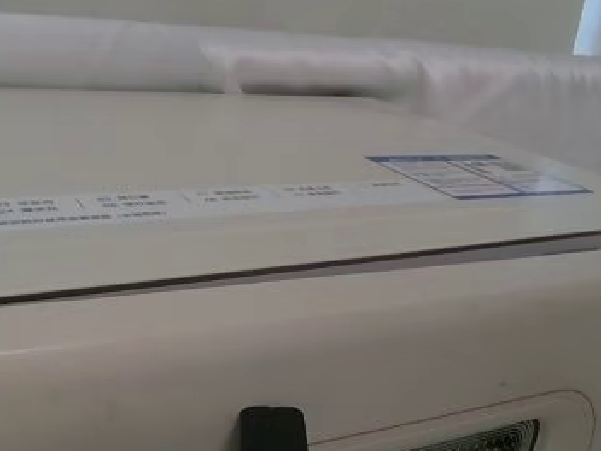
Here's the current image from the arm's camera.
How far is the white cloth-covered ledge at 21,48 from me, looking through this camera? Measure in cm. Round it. 39 cm
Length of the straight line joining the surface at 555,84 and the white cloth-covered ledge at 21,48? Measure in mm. 505 mm
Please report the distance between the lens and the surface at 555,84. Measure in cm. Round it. 68 cm
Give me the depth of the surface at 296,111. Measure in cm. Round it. 44 cm
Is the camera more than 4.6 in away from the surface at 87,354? yes
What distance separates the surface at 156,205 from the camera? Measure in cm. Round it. 23 cm
